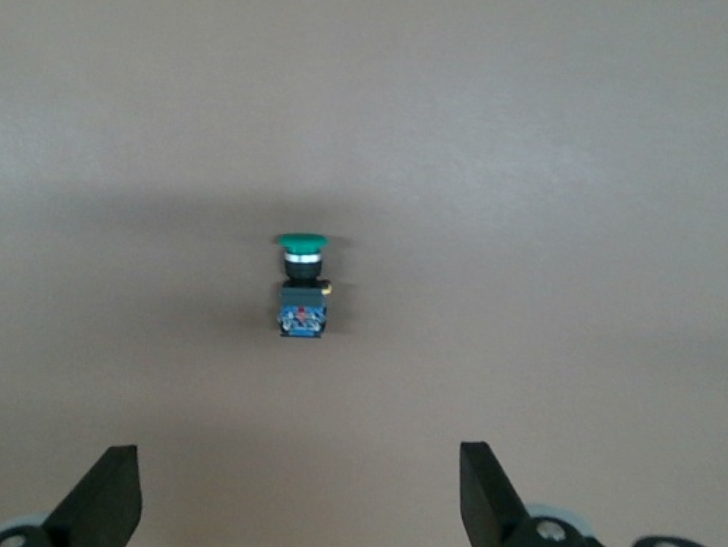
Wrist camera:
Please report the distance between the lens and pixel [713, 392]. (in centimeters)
44.7 cm, roughly.
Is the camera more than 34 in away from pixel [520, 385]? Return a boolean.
False
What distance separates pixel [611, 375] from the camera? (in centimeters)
44.7 cm or so.
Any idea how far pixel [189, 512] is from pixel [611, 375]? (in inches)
Best guess: 14.8 in.
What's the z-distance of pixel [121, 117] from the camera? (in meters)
Depth: 0.422 m.
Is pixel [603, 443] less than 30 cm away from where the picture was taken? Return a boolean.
False
